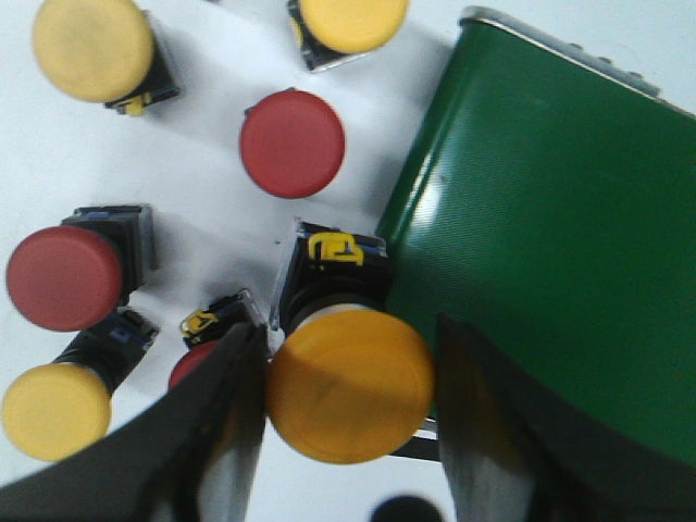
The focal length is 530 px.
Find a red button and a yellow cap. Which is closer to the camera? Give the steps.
Red button: pixel (294, 138), depth ≈ 19.1 cm
Yellow cap: pixel (351, 377), depth ≈ 11.6 cm
Compare the depths: 11.6 < 19.1
Closer to the camera: yellow cap
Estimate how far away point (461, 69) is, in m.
0.202
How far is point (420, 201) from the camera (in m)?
0.207
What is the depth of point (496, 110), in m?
0.202
